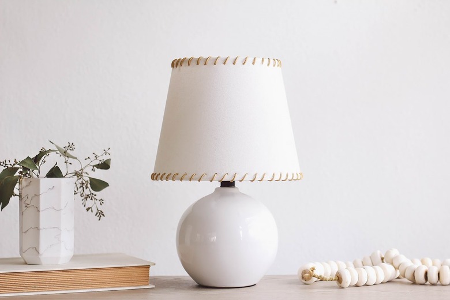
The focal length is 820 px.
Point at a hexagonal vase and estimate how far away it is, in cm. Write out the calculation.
Pixel: (47, 220)
Edge pixels: (45, 264), (47, 179)
Size in pixels = sqrt((47 - 45)^2 + (264 - 179)^2) = 85 px
Physical size: about 12.0 cm
Depth = focal length * physical size / size in pixels = 820 * 12.0 / 85 = 115.8 cm
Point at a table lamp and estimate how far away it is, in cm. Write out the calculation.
Pixel: (227, 153)
Edge pixels: (225, 58), (227, 287)
Size in pixels = sqrt((227 - 225)^2 + (287 - 58)^2) = 229 px
Physical size: about 31.7 cm
Depth = focal length * physical size / size in pixels = 820 * 31.7 / 229 = 113.5 cm
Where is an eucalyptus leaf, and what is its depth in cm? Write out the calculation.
Pixel: (63, 151)
Edge pixels: (48, 141), (77, 158)
Size in pixels = sqrt((77 - 48)^2 + (158 - 141)^2) = 34 px
Physical size: about 4.8 cm
Depth = focal length * physical size / size in pixels = 820 * 4.8 / 34 = 115.8 cm
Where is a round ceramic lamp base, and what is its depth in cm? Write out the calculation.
Pixel: (227, 239)
Edge pixels: (177, 250), (276, 229)
Size in pixels = sqrt((276 - 177)^2 + (250 - 229)^2) = 101 px
Physical size: about 14.1 cm
Depth = focal length * physical size / size in pixels = 820 * 14.1 / 101 = 114.5 cm
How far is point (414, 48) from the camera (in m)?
1.475
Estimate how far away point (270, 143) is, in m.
1.131
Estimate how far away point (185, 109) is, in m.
1.138
